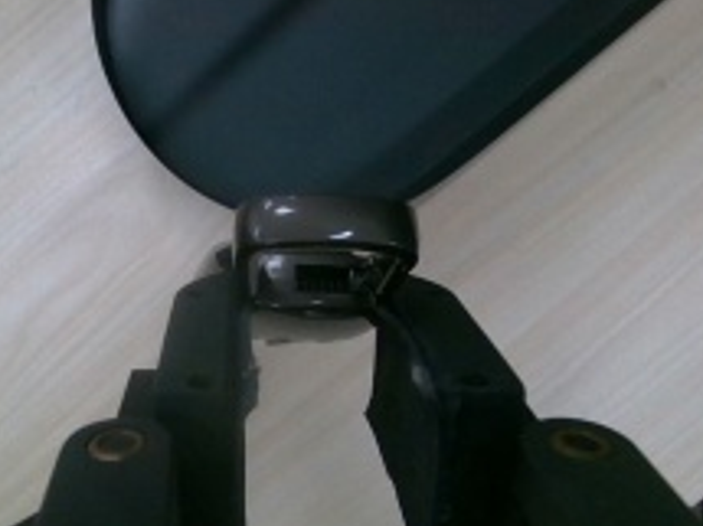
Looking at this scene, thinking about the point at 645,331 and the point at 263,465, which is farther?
the point at 645,331

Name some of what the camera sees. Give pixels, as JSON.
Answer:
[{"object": "small dark brown key fob", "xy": [322, 266]}]

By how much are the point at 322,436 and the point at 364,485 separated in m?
0.03

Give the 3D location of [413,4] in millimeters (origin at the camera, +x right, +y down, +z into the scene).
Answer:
(22, -97, 277)

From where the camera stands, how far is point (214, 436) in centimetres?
7.5

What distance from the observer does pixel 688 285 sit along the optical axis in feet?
1.02

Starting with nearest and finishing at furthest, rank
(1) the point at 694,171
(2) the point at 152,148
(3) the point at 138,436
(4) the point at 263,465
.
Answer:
(3) the point at 138,436 < (2) the point at 152,148 < (4) the point at 263,465 < (1) the point at 694,171

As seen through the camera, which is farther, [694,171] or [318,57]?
[694,171]

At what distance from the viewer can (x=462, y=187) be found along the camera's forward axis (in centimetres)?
28.9

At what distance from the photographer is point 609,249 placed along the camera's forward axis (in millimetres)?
303

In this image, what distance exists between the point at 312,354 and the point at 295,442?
0.123ft

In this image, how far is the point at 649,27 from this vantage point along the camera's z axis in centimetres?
29.6

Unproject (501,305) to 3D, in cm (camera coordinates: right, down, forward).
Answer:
(5.9, 1.7, 29.7)

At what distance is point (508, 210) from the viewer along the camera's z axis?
29.3 centimetres

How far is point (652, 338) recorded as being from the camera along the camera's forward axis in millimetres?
310

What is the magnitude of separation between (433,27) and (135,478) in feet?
0.81

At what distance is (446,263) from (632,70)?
0.338ft

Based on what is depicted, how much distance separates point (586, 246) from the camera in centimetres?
30.1
